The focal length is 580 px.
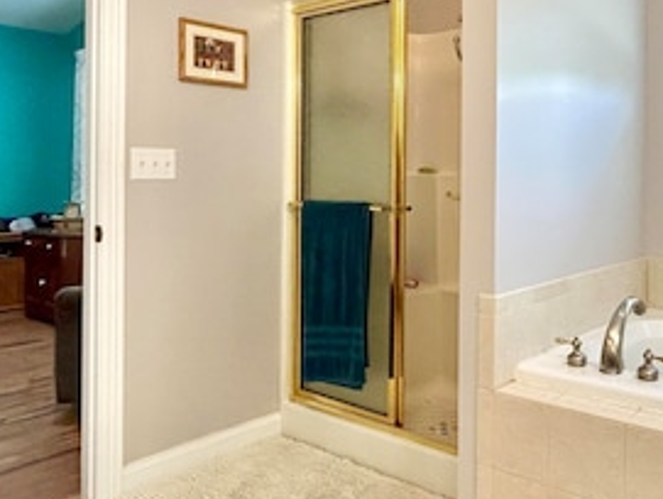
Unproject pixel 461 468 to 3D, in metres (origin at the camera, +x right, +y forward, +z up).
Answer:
(0.40, 1.74, -0.62)

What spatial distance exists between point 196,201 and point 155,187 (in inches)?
6.6

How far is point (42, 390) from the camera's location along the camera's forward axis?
3.70m

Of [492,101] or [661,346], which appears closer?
[492,101]

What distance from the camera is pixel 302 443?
2702 mm

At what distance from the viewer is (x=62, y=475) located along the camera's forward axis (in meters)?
2.62

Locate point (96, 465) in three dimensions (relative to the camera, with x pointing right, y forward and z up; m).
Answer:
(-0.72, 2.35, -0.70)

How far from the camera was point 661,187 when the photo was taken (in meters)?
2.20

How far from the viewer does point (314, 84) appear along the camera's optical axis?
2.65 meters

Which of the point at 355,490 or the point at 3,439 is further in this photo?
the point at 3,439

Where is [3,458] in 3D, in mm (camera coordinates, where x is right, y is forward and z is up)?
(-1181, 2815, -777)

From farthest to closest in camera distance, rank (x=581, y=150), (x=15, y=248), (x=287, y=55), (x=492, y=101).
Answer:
1. (x=15, y=248)
2. (x=287, y=55)
3. (x=581, y=150)
4. (x=492, y=101)

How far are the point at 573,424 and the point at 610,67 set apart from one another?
132 cm

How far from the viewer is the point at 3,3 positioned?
5.49 meters

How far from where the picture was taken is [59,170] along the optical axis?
6.47 metres

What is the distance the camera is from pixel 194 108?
7.95ft

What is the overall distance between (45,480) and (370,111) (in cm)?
181

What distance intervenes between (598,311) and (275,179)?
1493mm

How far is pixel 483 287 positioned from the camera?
1.61 metres

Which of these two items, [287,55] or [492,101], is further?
[287,55]

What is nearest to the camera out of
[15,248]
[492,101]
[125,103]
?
[492,101]

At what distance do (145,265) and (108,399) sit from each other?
0.46 m

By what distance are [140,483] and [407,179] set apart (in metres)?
1.44
